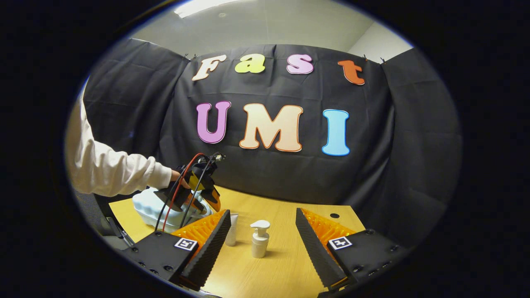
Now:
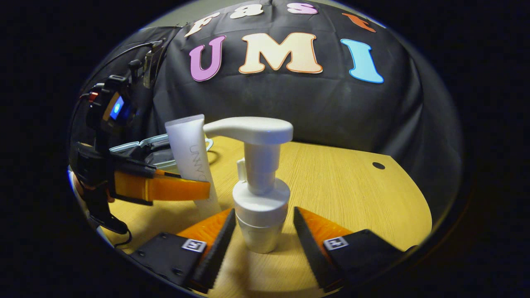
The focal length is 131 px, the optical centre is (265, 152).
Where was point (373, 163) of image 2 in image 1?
[331, 214]
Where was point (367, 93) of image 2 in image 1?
[332, 165]
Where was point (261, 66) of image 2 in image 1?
[256, 143]
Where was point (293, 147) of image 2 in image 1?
[275, 204]
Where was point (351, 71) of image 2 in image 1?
[323, 147]
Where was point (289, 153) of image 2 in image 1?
[271, 210]
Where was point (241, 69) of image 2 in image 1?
[241, 144]
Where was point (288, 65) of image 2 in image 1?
[276, 144]
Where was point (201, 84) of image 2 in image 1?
[206, 144]
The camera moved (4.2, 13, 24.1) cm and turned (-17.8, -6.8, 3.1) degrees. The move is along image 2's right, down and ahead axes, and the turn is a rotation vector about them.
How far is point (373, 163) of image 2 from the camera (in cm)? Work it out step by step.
Same point in image 1: (331, 214)
Lens distortion: too large to triangulate
Depth ≈ 37.1 cm
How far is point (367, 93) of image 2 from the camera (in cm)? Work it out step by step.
Same point in image 1: (332, 165)
Lens distortion: too large to triangulate
Depth ≈ 36.5 cm
